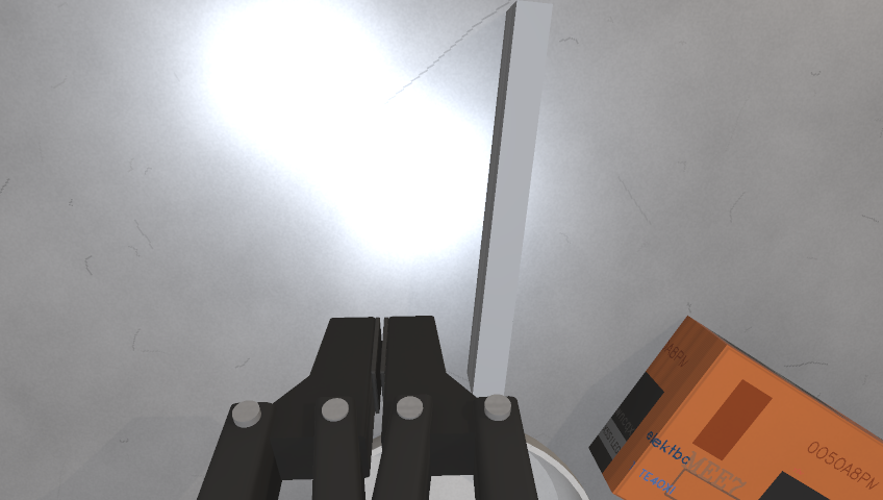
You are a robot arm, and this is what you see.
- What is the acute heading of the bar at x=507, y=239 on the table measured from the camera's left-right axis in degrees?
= 85
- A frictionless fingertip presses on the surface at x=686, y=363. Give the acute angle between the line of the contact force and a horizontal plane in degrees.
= 0
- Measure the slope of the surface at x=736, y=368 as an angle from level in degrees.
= 0
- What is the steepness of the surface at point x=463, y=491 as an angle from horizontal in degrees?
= 0
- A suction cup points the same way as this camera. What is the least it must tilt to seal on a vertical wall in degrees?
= 76
